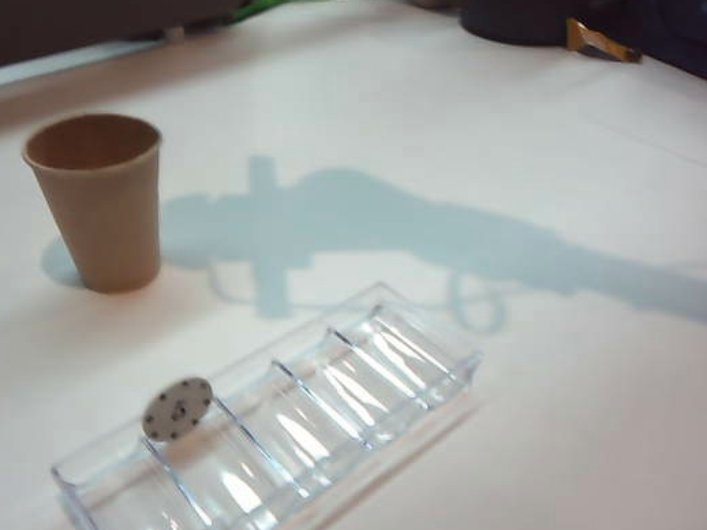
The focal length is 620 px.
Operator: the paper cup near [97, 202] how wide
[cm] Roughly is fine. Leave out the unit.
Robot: 6
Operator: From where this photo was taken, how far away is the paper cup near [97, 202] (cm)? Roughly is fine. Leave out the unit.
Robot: 34
